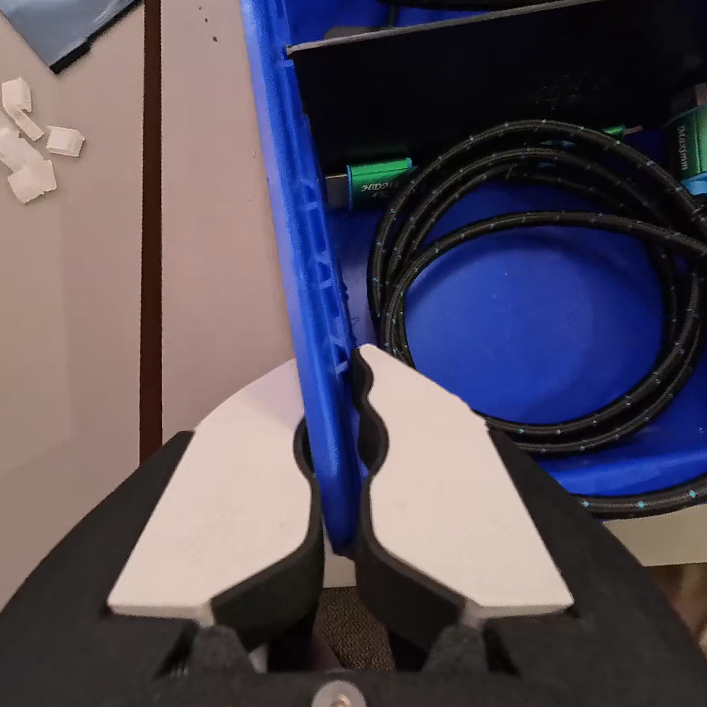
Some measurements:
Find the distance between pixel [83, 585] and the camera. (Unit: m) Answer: 0.062m
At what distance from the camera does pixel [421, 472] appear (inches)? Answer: 3.3in
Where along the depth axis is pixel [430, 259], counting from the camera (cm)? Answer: 18.3cm
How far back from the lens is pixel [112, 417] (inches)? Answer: 8.1in
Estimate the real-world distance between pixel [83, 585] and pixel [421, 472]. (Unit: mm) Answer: 56mm
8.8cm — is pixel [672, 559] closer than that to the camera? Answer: nope
